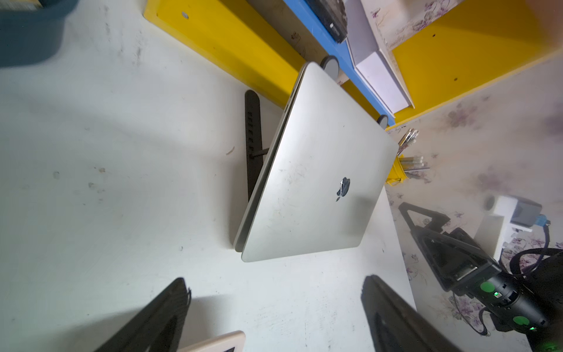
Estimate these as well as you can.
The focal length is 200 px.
Operator: i need the depth for the spot at (295, 277)
(A) 73 mm
(B) 36 mm
(C) 148 mm
(D) 300 mm
Robot: (D) 300 mm
Operator: Checking: how far is the spot at (352, 116) from my camera right now?
(A) 451 mm
(B) 788 mm
(C) 1377 mm
(D) 258 mm
Robot: (D) 258 mm
Operator: Q: distance between the spot at (352, 116) and the spot at (333, 211)?
(A) 265 mm
(B) 135 mm
Robot: (B) 135 mm
Operator: Need the farther of the spot at (50, 289) and the spot at (466, 12) from the camera.
(A) the spot at (50, 289)
(B) the spot at (466, 12)
Robot: (B) the spot at (466, 12)
Operator: Which of these is closer to the viewer: the spot at (318, 93) or the spot at (333, 211)?
(A) the spot at (333, 211)
(B) the spot at (318, 93)
Robot: (B) the spot at (318, 93)
Operator: Say the depth of the spot at (345, 118).
(A) 88 mm
(B) 249 mm
(C) 148 mm
(D) 52 mm
Robot: (B) 249 mm
